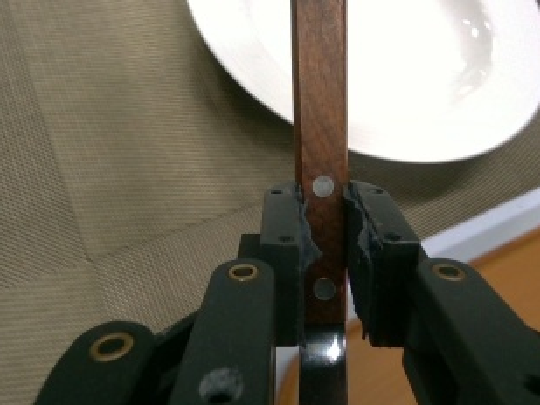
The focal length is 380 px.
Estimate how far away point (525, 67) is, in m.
0.216
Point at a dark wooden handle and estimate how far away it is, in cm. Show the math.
Position in the image: (327, 137)
Edge pixels: (296, 162), (346, 161)
Apparent size = sqrt((346 - 296)**2 + (162 - 161)**2) = 50 px
Real size ~ 1.3 cm
Depth = focal length * real size / apparent size = 380 * 1.3 / 50 = 9.9 cm
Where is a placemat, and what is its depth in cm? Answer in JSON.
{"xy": [103, 154], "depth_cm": 18.4}
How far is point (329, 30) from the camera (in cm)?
9.6
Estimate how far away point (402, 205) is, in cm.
20.6
